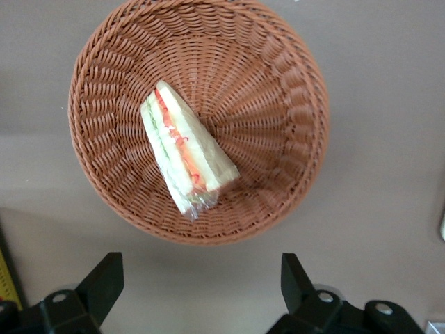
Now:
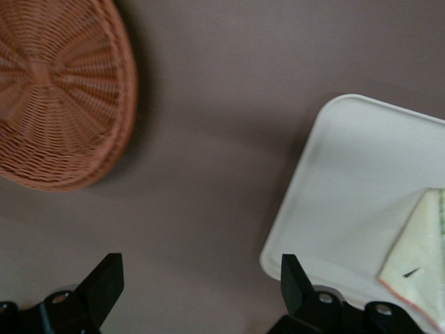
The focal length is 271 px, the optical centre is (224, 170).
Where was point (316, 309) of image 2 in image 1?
on the gripper
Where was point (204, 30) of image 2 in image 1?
[358, 39]
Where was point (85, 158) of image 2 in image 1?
[257, 198]
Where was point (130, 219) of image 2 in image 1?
[297, 243]
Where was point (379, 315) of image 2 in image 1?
on the gripper
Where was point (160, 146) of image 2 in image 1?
[324, 162]
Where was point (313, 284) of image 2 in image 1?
on the gripper
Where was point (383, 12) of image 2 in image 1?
out of view
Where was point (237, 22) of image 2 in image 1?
[391, 22]
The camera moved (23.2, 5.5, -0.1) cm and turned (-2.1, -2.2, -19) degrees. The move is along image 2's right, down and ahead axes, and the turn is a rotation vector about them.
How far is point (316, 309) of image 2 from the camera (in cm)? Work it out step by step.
Match in image 1: it moves with the camera, so can't triangulate
Estimated depth ~ 9.7 cm
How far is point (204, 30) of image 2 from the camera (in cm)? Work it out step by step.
Match in image 1: (358, 39)
Lens distortion: small
Without the rotation = (358, 39) rotated by (2.1, 2.2, 19) degrees = (412, 78)
Parallax in x = 412 - 204 = 208 px
Pixels from centre = 412 - 224 = 188 px
Depth = (focal length * move right - pixels from centre * move ahead) / parallax = (271 * 23.2 - 188 * (-0.1)) / 208 = (6287.2 - (-18.8)) / 208 = 6306 / 208 = 30.3 cm
